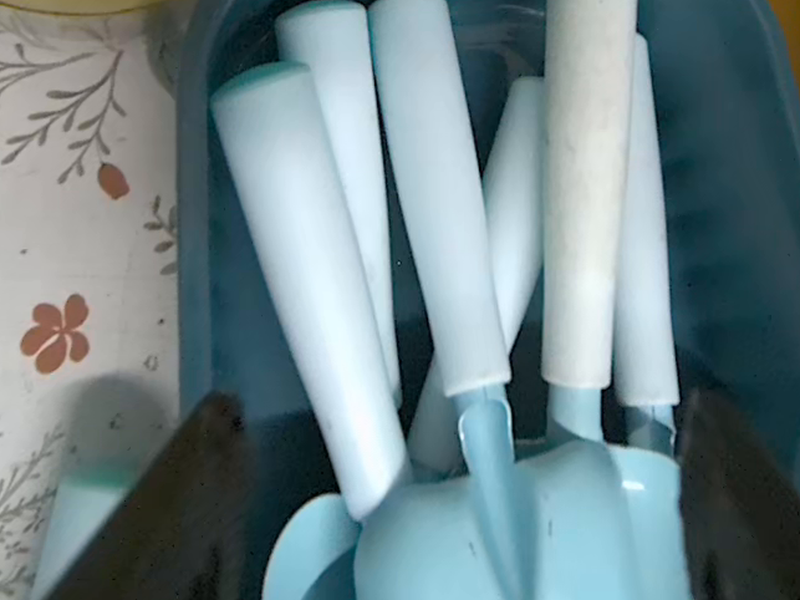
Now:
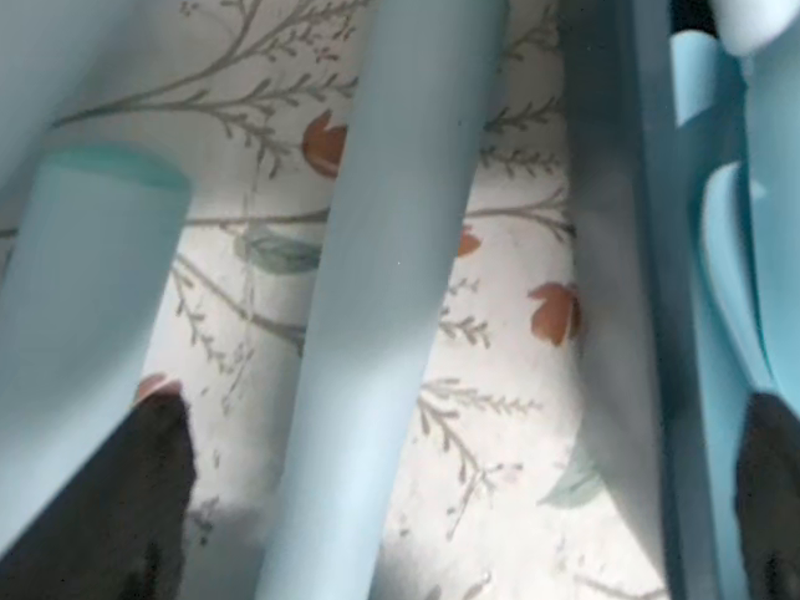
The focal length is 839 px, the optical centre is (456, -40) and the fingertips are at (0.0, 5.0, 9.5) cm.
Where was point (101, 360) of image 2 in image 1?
out of view
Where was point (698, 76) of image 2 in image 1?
[328, 532]
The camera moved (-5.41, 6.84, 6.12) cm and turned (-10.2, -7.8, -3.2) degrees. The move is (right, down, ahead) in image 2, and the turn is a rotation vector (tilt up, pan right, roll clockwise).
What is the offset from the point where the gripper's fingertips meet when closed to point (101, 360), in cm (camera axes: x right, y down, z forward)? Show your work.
Same point in image 1: out of view, so can't triangulate
Depth: about 13.5 cm
Right of the camera: about -5.7 cm
Down from the camera: about 6.0 cm
Offset = (right, down, depth) - fingertips = (-5.7, 6.0, 13.5) - (0.0, 5.0, 9.5) = (-5.7, 1.0, 4.0) cm
Between the fingers? no
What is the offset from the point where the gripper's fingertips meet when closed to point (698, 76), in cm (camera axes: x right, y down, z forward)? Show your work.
Same point in image 1: (328, 532)
Lens distortion: small
Without the rotation = (328, 532) rotated by (10.2, 7.8, 3.2) degrees = (426, 326)
Disparity in x = 426 - 698 = -272 px
Pixels from centre = 426 - 456 = -30 px
Depth = (focal length * move right - pixels from centre * move ahead) / disparity = (839 * (-5.41) - (-30) * 6.12) / (-272) = (-4538.99 - (-183.6)) / (-272) = -4355.39 / (-272) = 16.0 cm
Right of the camera = (x - centre x) * depth / focal length = (698 - 456) * 16.0 / 839 = 4.6 cm
Down from the camera = (y - centre y) * depth / focal length = (76 - (-40)) * 16.0 / 839 = 2.2 cm
Offset = (right, down, depth) - fingertips = (4.6, 2.2, 16.0) - (0.0, 5.0, 9.5) = (4.6, -2.8, 6.5) cm
Between the fingers? no
